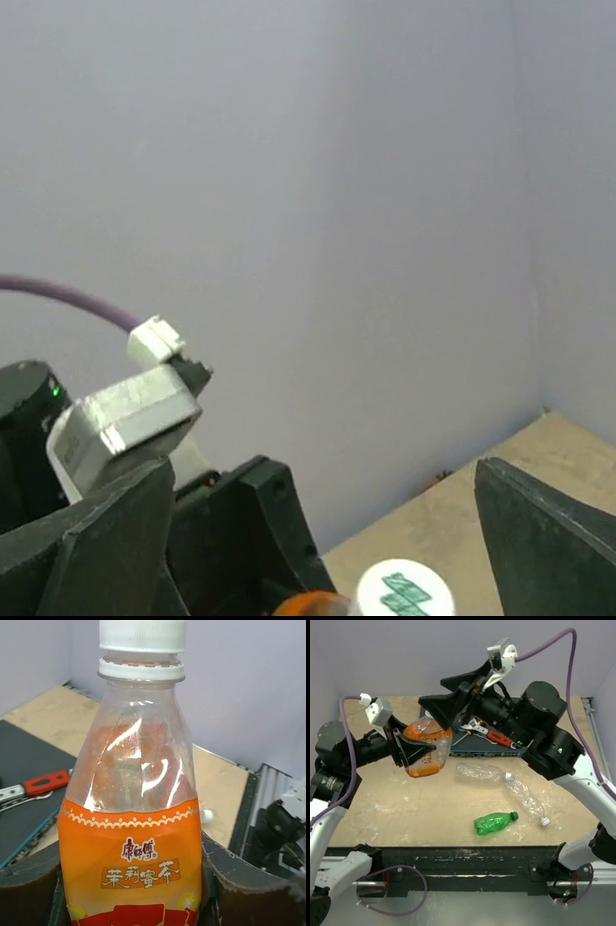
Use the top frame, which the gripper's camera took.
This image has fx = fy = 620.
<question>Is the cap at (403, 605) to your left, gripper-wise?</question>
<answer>no</answer>
